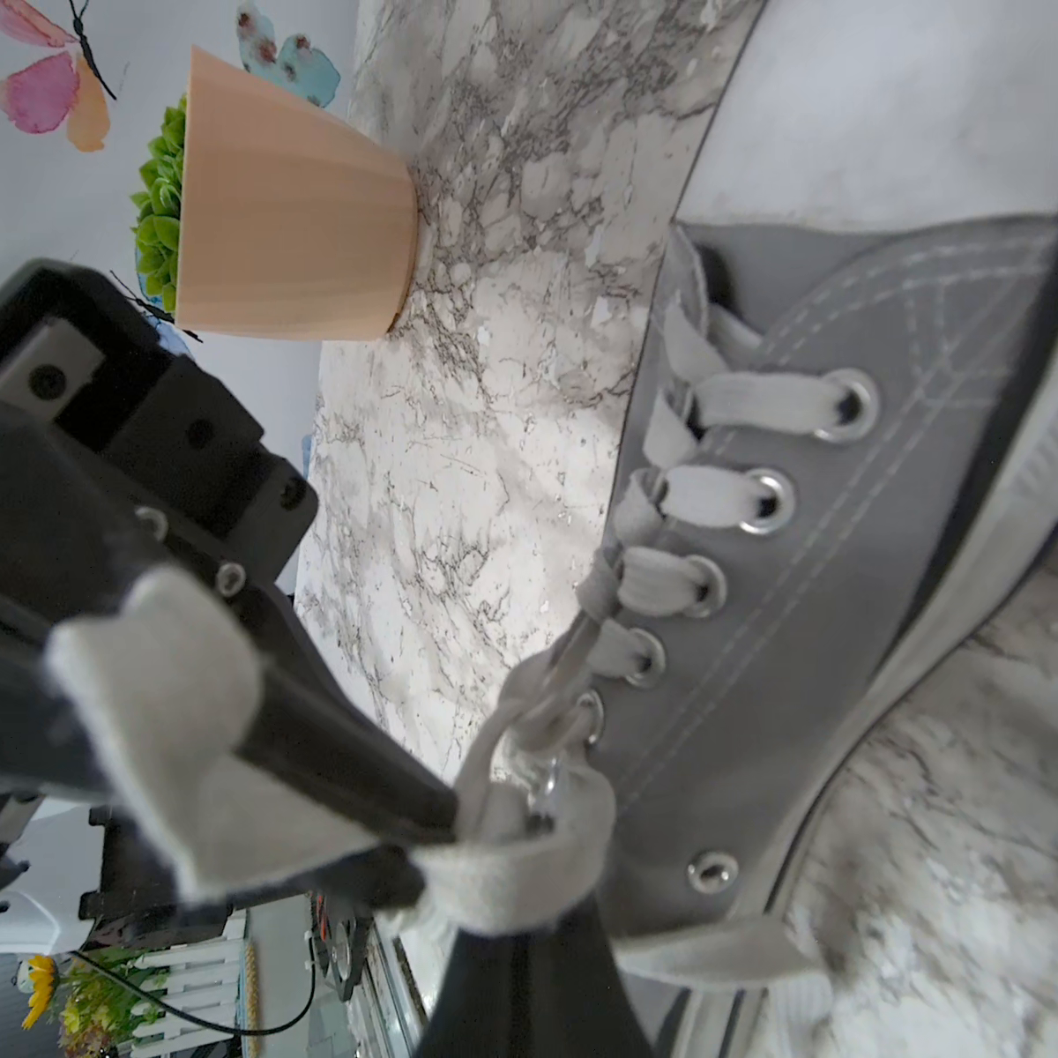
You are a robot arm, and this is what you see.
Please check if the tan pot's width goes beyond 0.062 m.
yep

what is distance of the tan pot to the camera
About 0.312 m.

